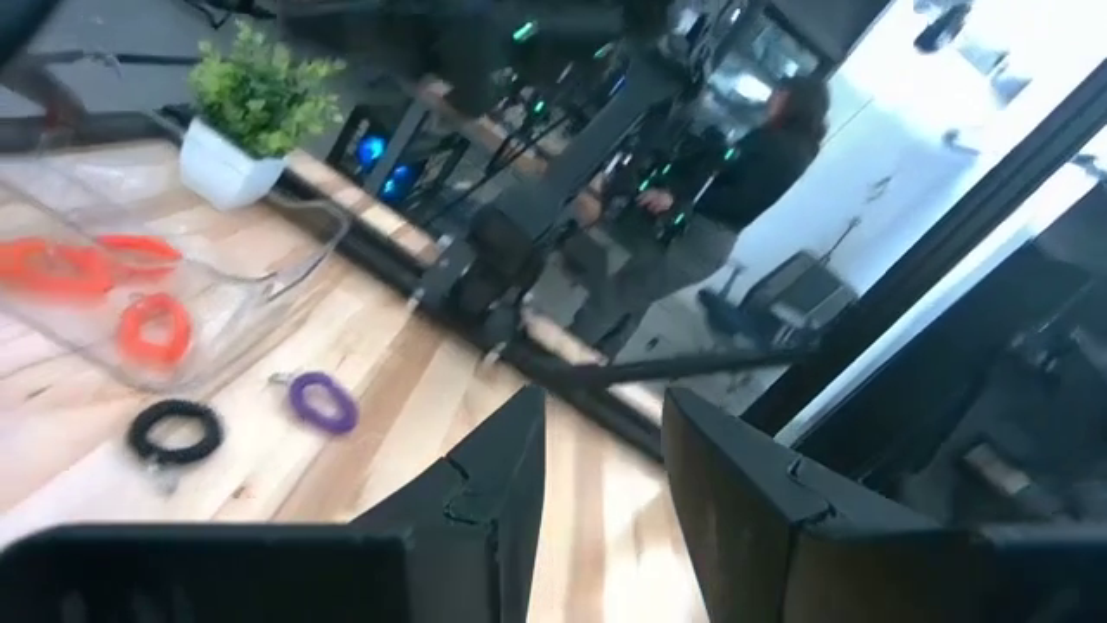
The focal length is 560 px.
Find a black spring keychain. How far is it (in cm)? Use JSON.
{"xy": [163, 459], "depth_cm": 32.4}
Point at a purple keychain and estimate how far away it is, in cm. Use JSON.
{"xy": [339, 423], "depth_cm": 43.3}
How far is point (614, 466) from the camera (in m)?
0.644
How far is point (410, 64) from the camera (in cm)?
29.4
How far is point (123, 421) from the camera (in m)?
0.331
